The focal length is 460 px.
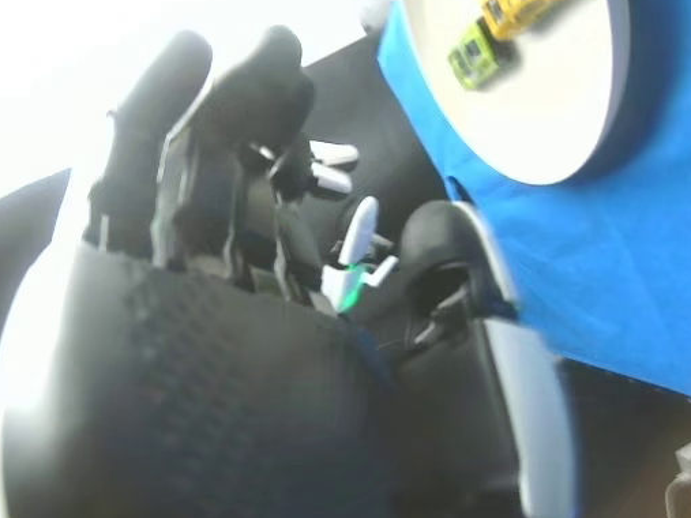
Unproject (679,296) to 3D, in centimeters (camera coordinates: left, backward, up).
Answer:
(-21.6, -28.6, -2.4)

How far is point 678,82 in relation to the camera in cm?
21.2

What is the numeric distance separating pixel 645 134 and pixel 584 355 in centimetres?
28.2

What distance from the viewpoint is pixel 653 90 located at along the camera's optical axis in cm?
22.5

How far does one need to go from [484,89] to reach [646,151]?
13.3 cm

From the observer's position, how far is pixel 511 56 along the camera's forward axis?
30.5cm

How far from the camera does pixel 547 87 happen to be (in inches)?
11.35

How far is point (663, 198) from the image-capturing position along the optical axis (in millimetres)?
257

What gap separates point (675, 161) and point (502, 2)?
12.8cm

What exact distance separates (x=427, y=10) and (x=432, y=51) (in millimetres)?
29

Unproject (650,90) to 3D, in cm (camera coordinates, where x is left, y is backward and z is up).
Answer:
(-15.5, -22.7, 8.5)

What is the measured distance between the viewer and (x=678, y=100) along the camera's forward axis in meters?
0.217

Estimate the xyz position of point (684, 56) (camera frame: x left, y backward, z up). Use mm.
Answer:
(-155, -203, 92)

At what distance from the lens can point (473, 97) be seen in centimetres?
35.6

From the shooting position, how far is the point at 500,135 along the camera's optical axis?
1.119ft

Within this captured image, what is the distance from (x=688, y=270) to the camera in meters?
0.268
